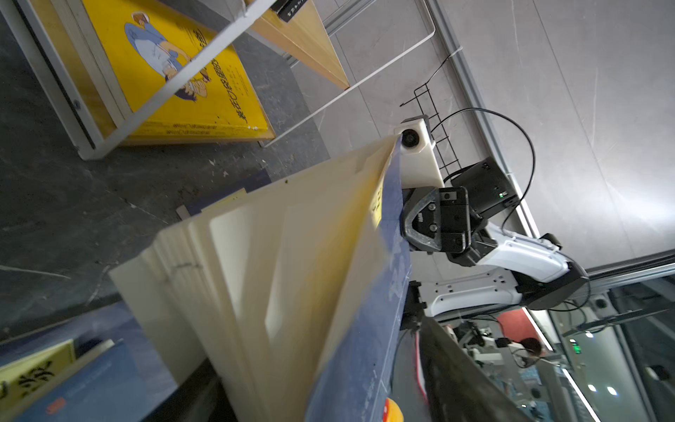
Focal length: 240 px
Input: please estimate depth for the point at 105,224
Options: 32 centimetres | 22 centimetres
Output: 22 centimetres
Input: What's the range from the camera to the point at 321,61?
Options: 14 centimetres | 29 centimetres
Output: 29 centimetres
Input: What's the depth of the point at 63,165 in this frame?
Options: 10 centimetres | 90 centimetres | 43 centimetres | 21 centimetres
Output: 21 centimetres
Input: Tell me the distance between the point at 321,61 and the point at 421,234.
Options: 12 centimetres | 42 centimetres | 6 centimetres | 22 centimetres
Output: 22 centimetres
